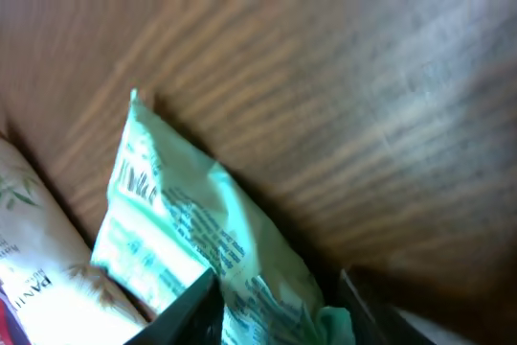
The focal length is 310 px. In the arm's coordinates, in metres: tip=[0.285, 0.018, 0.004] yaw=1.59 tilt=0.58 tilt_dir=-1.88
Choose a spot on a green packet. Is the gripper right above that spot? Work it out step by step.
Green packet: pixel (186, 225)
Where the gripper would land: (279, 285)
Gap right in the image ~ -0.030 m
Gap up in the image ~ 0.016 m
Image right, in the arm's axes = (cos(yaw), sin(yaw)) = (cos(1.59), sin(1.59)) = (-0.019, 1.000)
Image up, in the arm's axes = (-sin(yaw), cos(yaw)) = (-1.000, -0.019)
Move = gap right * image right + gap up * image up = -0.030 * (-0.019, 1.000) + 0.016 * (-1.000, -0.019) = (-0.015, -0.030) m
Goal = tip + move = (0.285, 0.018) + (-0.015, -0.030) = (0.270, -0.012) m
Distance to move = sqrt((-0.015)**2 + (-0.030)**2) = 0.034 m
Lined up (within 0.02 m)? 0.034 >= 0.02, so no
